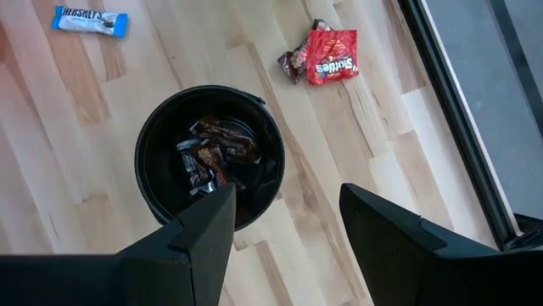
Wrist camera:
1. lateral delta fingertips to the round black plastic cup at pixel (x=161, y=184)
Give it in millimeters. Roughly is fine.
left 135
2. How far ahead of the fingertips is the round black plastic cup at pixel (x=161, y=184), measured along the gripper's pointing direction? Give it in millimeters. Roughly is fine. Digits only.
185
